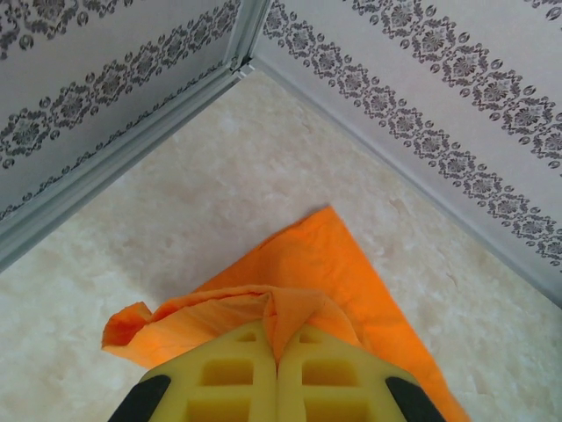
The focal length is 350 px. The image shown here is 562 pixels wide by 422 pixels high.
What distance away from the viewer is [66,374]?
349 millimetres

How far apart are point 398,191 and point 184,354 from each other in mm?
621

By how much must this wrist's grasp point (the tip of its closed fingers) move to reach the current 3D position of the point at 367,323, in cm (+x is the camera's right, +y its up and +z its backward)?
(13.1, -12.1, -39.8)

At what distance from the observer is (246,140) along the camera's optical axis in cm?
56.5

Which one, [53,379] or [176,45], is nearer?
[53,379]

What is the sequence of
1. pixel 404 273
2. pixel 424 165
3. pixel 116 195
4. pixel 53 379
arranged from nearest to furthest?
pixel 53 379 → pixel 116 195 → pixel 404 273 → pixel 424 165

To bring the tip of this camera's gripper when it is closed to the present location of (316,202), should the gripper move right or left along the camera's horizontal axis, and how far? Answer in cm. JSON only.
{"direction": "right", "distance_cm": 6.6}

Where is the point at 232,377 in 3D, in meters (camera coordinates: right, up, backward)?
(-0.009, -0.035, -0.073)

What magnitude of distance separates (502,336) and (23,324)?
2.258 feet

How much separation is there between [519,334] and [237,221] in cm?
52.4

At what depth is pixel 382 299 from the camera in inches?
20.22

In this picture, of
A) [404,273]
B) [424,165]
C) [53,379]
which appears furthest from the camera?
[424,165]

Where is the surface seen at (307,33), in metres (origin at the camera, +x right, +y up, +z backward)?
(0.057, 0.312, -0.596)

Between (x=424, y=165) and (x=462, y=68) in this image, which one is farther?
(x=424, y=165)

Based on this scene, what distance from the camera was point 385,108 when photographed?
0.614m

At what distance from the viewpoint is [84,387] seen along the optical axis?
1.148 feet

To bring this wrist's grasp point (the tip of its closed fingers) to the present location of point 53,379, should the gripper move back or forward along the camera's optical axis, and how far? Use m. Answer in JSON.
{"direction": "forward", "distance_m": 0.250}

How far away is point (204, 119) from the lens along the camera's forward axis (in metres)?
0.552

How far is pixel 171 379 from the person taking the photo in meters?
0.063

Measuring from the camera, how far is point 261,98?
61.7 centimetres

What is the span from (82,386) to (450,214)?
655 millimetres

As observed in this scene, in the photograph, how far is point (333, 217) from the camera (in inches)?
21.50

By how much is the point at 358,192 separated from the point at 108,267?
0.406 meters

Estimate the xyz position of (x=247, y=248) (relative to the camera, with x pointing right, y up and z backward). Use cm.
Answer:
(-3.9, -4.8, -48.2)

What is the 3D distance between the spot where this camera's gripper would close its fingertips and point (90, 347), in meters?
0.355

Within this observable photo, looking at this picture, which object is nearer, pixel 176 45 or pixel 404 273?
pixel 176 45

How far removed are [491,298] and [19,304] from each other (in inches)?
27.49
